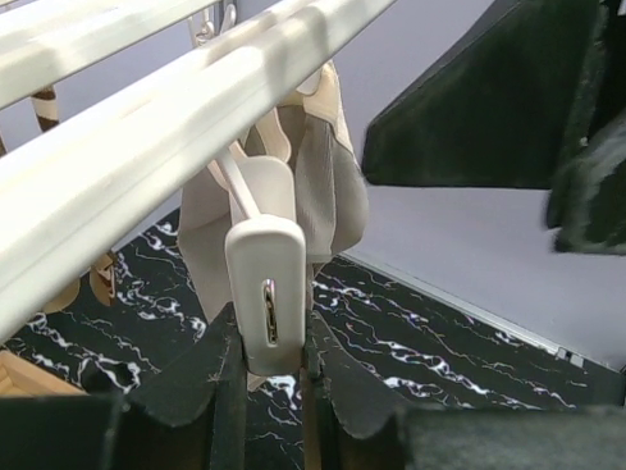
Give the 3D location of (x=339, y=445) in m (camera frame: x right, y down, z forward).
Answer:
(0.003, 0.027, 0.064)

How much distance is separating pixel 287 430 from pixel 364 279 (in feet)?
0.94

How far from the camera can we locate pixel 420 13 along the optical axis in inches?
25.33

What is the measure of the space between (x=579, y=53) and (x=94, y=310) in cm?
68.8

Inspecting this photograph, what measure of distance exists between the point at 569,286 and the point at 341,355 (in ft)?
2.38

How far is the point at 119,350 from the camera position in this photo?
643mm

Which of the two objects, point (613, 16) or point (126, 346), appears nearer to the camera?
point (613, 16)

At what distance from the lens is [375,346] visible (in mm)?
693

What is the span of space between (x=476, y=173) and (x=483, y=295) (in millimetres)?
686

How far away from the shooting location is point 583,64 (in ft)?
0.45

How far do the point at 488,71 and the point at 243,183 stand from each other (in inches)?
2.68

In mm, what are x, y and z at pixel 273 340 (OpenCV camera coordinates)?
(-9, 23, 109)

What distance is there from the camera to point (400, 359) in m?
0.68

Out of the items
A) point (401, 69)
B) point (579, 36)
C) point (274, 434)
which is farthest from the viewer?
point (401, 69)

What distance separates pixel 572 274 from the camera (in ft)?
2.35

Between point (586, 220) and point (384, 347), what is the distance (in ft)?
2.12

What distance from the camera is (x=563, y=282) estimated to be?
0.73 meters

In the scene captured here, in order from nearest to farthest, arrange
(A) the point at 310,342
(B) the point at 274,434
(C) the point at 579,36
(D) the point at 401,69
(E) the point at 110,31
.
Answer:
1. (A) the point at 310,342
2. (C) the point at 579,36
3. (E) the point at 110,31
4. (B) the point at 274,434
5. (D) the point at 401,69

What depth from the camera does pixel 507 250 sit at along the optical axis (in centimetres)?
74.5

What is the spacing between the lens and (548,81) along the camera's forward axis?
135mm

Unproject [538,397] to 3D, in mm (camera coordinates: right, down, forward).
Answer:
(294, 213, 658)

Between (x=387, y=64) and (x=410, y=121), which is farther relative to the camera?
(x=387, y=64)

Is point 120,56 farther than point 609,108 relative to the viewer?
Yes
